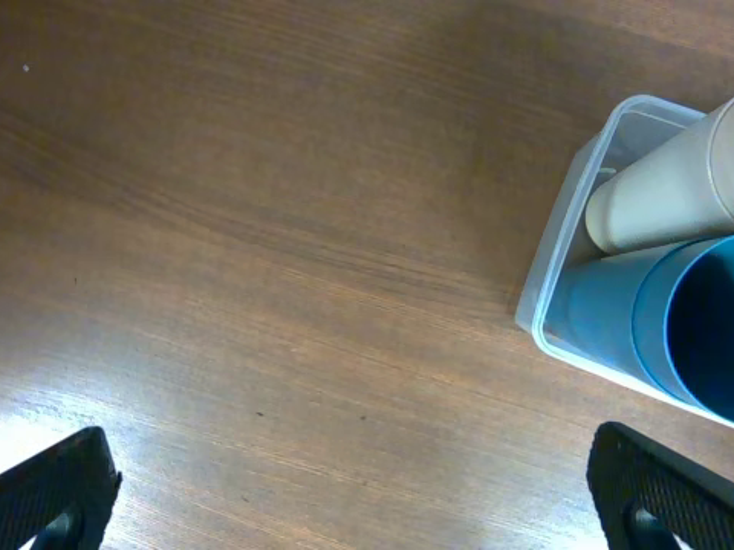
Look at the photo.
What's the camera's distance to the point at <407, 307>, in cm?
43.5
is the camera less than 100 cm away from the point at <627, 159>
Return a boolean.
True
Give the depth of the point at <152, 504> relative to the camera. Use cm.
44.3
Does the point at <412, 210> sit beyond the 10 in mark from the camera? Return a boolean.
True
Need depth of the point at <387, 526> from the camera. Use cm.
43.4
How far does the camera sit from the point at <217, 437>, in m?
0.441
